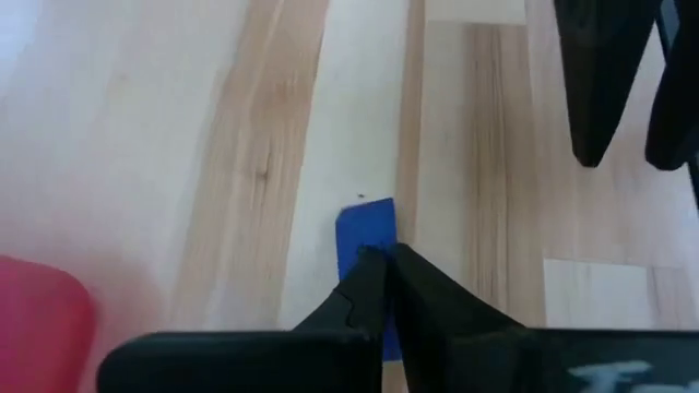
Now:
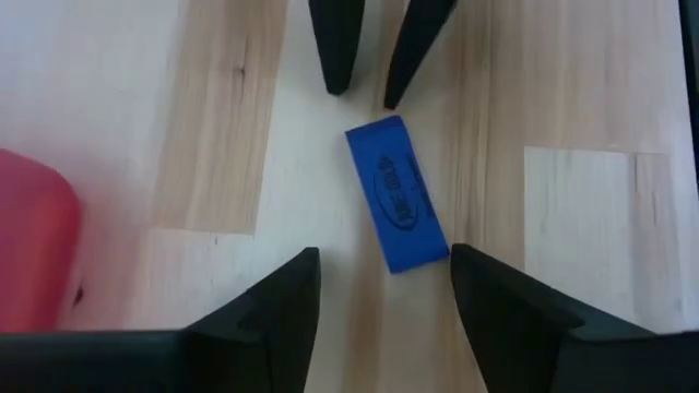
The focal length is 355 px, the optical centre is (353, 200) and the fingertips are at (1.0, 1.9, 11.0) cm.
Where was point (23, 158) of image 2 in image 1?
[28, 263]
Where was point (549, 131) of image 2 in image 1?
[567, 242]
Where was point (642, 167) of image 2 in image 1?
[661, 282]
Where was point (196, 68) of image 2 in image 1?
[220, 169]
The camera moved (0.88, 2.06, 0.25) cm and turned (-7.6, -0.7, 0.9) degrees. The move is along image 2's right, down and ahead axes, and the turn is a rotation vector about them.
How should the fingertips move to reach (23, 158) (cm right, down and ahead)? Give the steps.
In image 1: (28, 263)
Lens distortion: small
Without the rotation = (28, 263) rotated by (7.6, 0.7, -0.9) degrees = (41, 220)
Shift in y = 220 − 158 = 62 px
Pixels from centre = 220 − 200 = 20 px
Depth = (focal length × move down − pixels from centre × move ahead) / shift = (355 × 2.06 − 20 × 0.25) / 62 = (731.3 − 5) / 62 = 726.3 / 62 = 11.7 cm
Right of the camera = (x − centre x) × depth / focal length = (23 − 353) × 11.7 / 355 = -10.9 cm
Down from the camera = (y − centre y) × depth / focal length = (158 − 200) × 11.7 / 355 = -1.4 cm
Offset = (right, down, depth) − fingertips = (-10.9, -1.4, 11.7) − (1.0, 1.9, 11.0) = (-11.9, -3.3, 0.7) cm
Between the fingers? no
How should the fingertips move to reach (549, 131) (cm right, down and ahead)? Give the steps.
In image 1: (567, 242)
Lens distortion: small
Without the rotation = (567, 242) rotated by (7.6, 0.7, -0.9) degrees = (572, 191)
Shift in y = 191 − 131 = 60 px
Pixels from centre = 191 − 200 = -9 px
Depth = (focal length × move down − pixels from centre × move ahead) / shift = (355 × 2.06 − (-9) × 0.25) / 60 = (731.3 − (-2.25)) / 60 = 733.55 / 60 = 12.2 cm
Right of the camera = (x − centre x) × depth / focal length = (549 − 353) × 12.2 / 355 = 6.7 cm
Down from the camera = (y − centre y) × depth / focal length = (131 − 200) × 12.2 / 355 = -2.4 cm
Offset = (right, down, depth) − fingertips = (6.7, -2.4, 12.2) − (1.0, 1.9, 11.0) = (5.7, -4.3, 1.2) cm
Between the fingers? no
